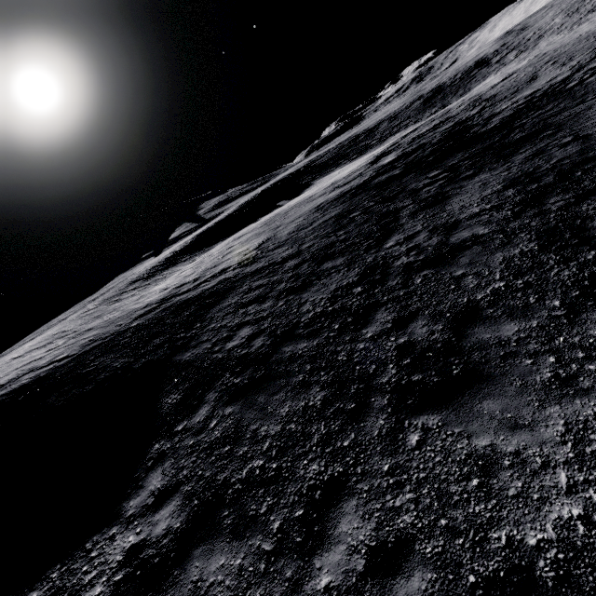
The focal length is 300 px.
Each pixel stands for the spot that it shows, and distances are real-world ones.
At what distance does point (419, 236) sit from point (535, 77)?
1859cm

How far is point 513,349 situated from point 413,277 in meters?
3.13

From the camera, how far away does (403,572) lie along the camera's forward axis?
330cm

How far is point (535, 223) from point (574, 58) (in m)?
19.2

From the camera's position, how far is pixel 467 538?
330cm

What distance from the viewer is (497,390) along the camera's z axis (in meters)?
4.43

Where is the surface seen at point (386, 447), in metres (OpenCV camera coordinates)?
(1.34, 2.25, 4.48)

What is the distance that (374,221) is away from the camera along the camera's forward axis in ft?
39.1

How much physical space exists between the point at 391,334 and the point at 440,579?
384 cm

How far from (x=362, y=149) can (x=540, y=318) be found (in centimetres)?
3999

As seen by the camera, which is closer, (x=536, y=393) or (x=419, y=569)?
(x=419, y=569)

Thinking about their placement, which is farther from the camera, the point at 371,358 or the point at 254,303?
the point at 254,303

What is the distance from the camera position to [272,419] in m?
5.84

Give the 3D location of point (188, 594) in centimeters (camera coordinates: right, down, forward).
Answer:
(-149, 403, 405)

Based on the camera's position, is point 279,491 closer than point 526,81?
Yes

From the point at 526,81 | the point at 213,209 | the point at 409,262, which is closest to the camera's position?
the point at 409,262

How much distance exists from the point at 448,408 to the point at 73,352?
15.0 m

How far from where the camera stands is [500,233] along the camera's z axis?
7598 mm

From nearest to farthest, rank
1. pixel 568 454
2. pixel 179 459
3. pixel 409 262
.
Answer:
pixel 568 454, pixel 179 459, pixel 409 262

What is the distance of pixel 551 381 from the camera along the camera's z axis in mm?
4207

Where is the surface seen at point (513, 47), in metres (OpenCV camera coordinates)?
(26.99, -31.31, 37.31)

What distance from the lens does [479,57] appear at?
45.2 m

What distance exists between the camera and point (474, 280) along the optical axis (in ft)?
21.5
